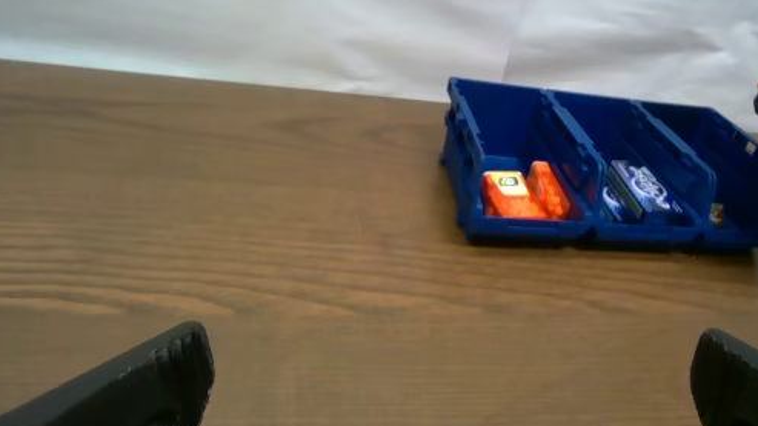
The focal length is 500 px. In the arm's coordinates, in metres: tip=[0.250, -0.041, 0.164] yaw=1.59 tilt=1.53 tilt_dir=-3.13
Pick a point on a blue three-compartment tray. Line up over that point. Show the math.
Blue three-compartment tray: pixel (515, 125)
Going straight down, the gripper lands: below the image
Error right in the image ≈ 0.071 m
Error up in the image ≈ 0.411 m
Image right, in the arm's axes = (cos(yaw), sin(yaw)) = (cos(1.59), sin(1.59)) = (-0.019, 1.000)
Image up, in the arm's axes = (-sin(yaw), cos(yaw)) = (-1.000, -0.019)
Move = error right · image right + error up · image up = 0.071 · (-0.019, 1.000) + 0.411 · (-1.000, -0.019) = (-0.412, 0.063) m
Goal = tip + move = (0.250, -0.041) + (-0.412, 0.063) = (-0.162, 0.022) m
Length of the move = √((-0.412)² + 0.063²) = 0.417 m
Lined up before moving (within 0.02 m)? 0.417 ≥ 0.02, so no
